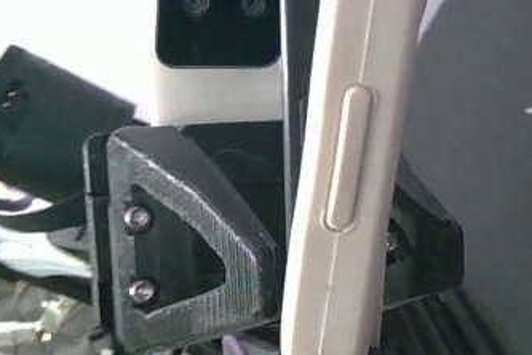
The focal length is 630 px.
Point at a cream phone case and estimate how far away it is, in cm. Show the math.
Location: (353, 23)
Edges: (301, 155), (396, 168)
Size in the image = √((396 − 301)² + (168 − 155)²) = 96 px
Real size ≈ 1.2 cm
Distance from the camera = focal length × real size / size in the image = 630 × 1.2 / 96 = 7.9 cm
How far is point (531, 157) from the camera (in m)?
0.398
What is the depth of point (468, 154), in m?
0.469
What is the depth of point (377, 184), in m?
0.080
